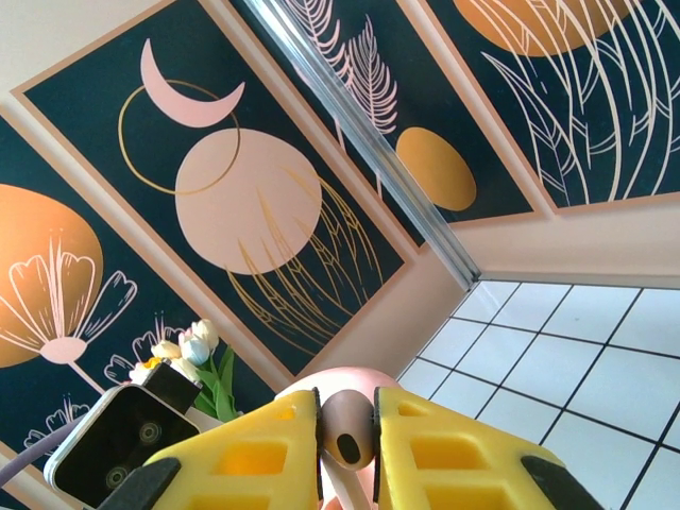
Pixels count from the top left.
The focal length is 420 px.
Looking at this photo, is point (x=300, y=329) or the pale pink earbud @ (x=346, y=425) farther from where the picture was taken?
point (x=300, y=329)
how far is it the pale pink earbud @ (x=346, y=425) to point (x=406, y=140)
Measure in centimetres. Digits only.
71.3
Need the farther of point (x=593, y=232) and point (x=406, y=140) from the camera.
point (x=406, y=140)
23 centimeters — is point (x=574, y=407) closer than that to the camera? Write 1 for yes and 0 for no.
0
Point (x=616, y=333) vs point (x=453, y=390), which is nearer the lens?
point (x=616, y=333)
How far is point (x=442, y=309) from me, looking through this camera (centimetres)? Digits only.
85.6
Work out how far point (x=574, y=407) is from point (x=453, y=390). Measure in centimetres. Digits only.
18.3
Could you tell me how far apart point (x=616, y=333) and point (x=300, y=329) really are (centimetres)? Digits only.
48.0
